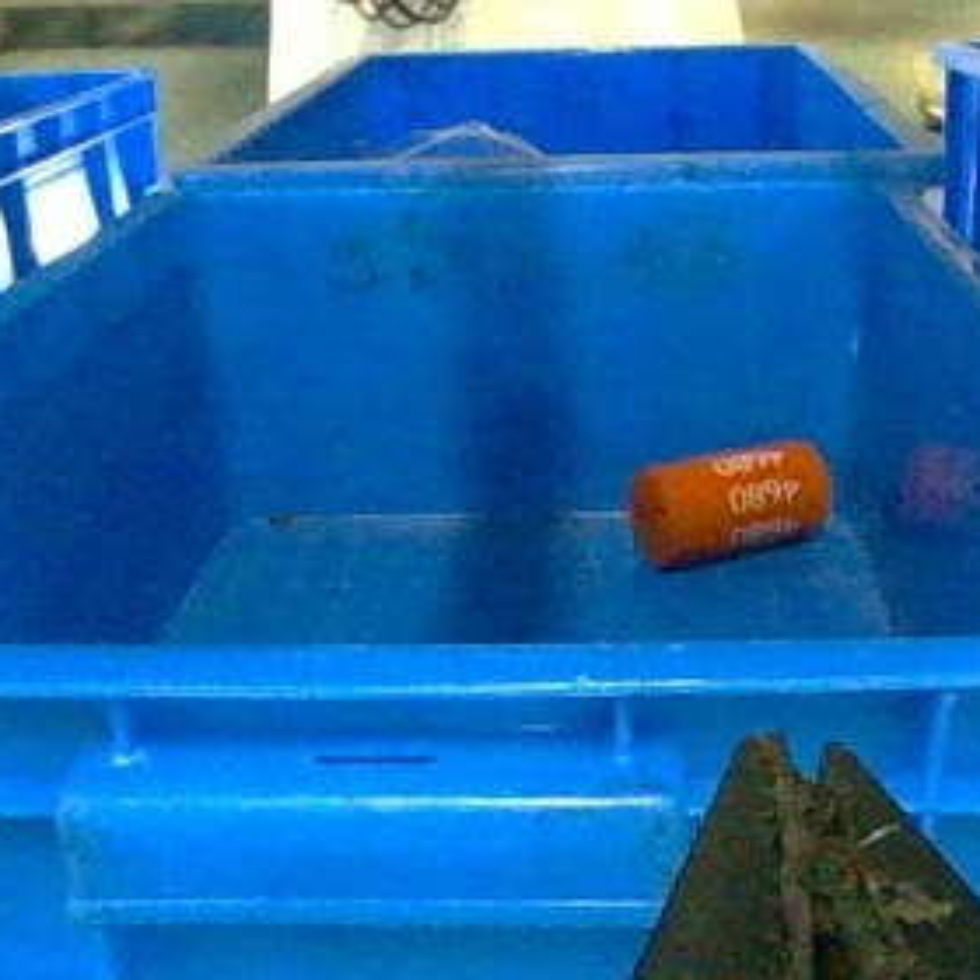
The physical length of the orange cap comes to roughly 8.9 cm.
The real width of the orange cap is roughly 4.4 cm.
